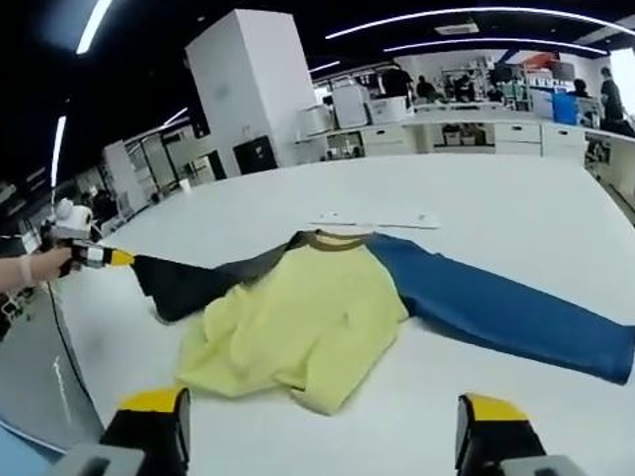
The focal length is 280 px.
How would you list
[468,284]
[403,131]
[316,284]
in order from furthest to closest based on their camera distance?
[403,131] > [316,284] > [468,284]

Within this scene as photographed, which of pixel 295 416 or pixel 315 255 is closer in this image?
pixel 295 416

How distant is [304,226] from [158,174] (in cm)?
647.1

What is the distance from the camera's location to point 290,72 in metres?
2.880

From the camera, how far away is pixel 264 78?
8.568 ft

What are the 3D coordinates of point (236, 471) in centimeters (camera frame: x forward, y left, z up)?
(18.0, 7.4, -20.8)

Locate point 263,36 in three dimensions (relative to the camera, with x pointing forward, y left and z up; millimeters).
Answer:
(2512, 597, 2267)

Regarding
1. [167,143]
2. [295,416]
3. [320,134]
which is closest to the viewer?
[295,416]

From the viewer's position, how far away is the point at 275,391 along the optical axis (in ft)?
0.858

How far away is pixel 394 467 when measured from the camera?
0.528 ft

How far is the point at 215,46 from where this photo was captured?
8.218 feet

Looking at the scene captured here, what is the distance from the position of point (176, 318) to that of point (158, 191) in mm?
6474

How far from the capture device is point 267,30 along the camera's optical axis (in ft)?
8.318

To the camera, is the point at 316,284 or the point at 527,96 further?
the point at 527,96

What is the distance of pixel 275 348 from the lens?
0.292m

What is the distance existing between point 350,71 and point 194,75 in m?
4.104

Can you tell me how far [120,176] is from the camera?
16.642 ft

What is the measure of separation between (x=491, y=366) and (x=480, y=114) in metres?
2.767

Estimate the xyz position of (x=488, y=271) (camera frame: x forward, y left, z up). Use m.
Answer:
(0.339, -0.239, -0.042)

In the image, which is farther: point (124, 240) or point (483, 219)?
point (124, 240)

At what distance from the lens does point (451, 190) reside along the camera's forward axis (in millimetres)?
629

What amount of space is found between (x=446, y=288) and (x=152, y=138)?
704.1 cm

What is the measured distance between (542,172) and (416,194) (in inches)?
16.57
